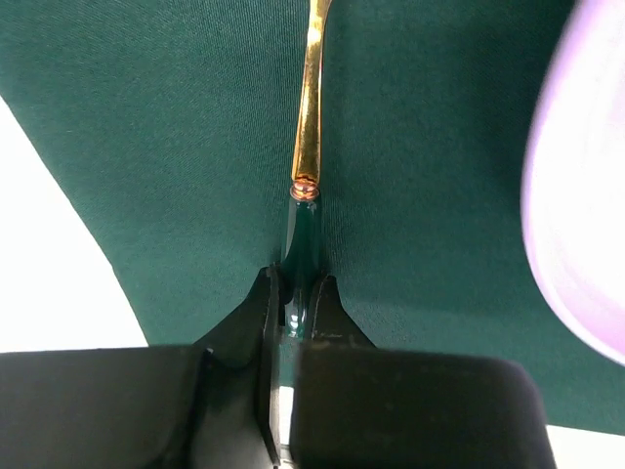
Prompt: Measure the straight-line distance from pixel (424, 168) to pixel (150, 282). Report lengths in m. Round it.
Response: Around 0.13 m

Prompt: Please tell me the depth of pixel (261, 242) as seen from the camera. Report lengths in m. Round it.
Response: Around 0.14 m

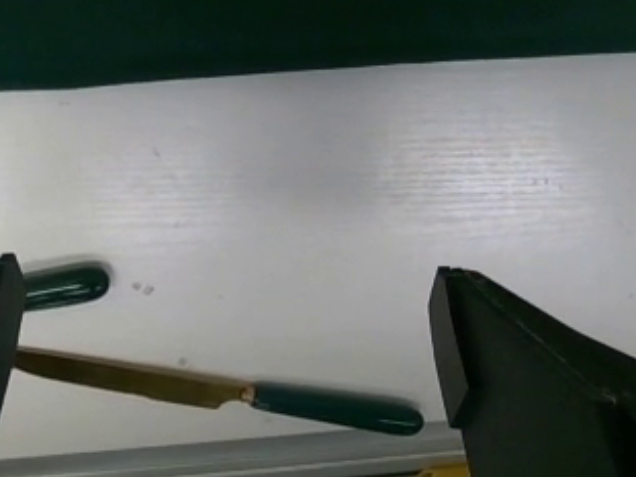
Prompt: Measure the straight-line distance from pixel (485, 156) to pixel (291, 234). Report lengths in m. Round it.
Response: Around 0.08 m

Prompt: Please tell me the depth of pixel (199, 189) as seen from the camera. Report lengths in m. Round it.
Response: Around 0.31 m

